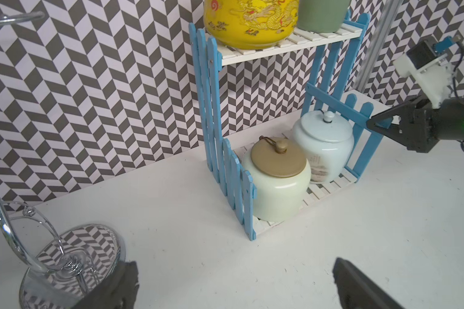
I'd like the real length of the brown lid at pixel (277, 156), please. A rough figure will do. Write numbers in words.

Ten centimetres

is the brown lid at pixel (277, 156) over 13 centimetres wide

Nope

